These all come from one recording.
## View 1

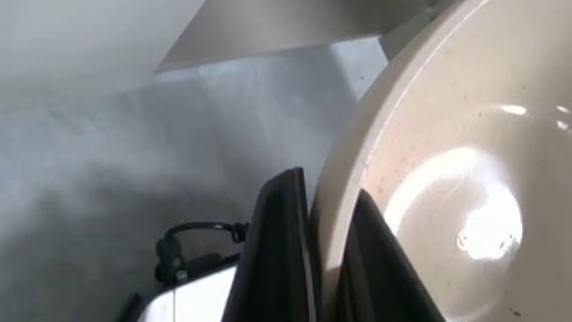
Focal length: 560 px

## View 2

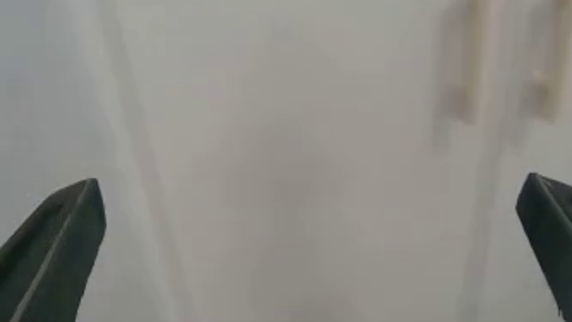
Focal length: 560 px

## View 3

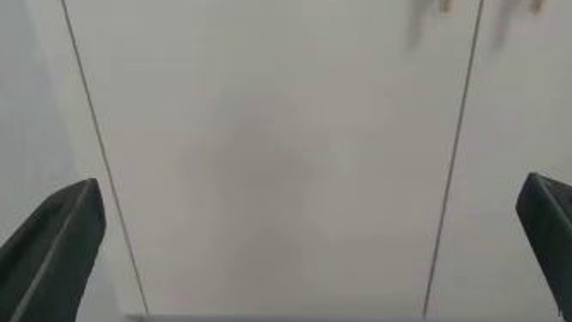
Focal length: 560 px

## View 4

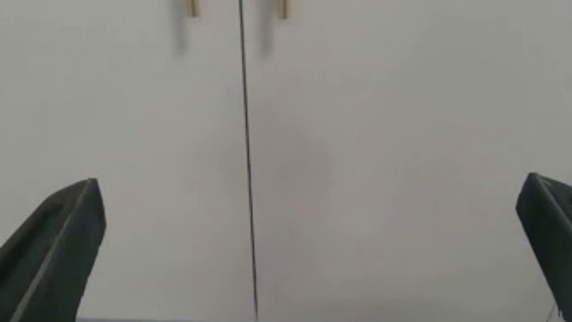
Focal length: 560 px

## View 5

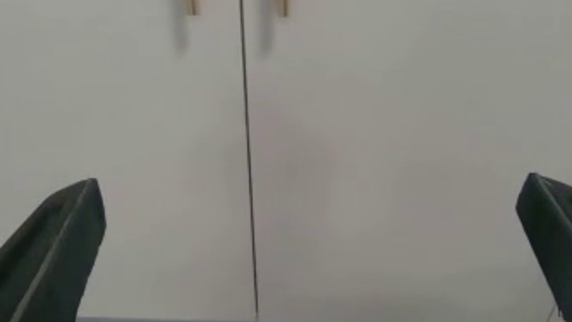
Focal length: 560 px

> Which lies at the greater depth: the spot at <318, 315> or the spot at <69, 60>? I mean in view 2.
The spot at <318, 315>.
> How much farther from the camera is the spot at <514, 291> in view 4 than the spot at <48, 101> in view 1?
15.6 cm.
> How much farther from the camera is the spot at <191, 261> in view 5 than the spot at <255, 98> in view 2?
10.0 cm.
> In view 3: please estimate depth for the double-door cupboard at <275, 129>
62.2 cm.
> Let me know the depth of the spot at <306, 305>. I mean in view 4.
76.2 cm.
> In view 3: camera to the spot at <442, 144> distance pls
63.0 cm.
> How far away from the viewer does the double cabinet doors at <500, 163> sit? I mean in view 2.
64.1 cm.
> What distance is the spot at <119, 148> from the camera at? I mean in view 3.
63.9 cm.
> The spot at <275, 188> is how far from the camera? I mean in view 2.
67.5 cm.
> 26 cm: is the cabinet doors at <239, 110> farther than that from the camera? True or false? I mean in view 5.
True.
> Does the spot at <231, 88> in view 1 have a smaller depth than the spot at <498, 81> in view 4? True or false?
False.
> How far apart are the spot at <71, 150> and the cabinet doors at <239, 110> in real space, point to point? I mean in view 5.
19.9 cm.
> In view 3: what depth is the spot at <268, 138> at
62.9 cm.
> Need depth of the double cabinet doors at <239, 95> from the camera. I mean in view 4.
58.3 cm.
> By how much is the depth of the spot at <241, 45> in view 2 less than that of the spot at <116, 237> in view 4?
11.0 cm.
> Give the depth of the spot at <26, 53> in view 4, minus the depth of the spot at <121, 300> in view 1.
-16.4 cm.
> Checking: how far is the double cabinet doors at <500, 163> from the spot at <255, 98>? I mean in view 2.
28.6 cm.
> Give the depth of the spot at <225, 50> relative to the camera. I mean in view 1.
73.1 cm.
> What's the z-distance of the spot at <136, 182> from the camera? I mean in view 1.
76.3 cm.
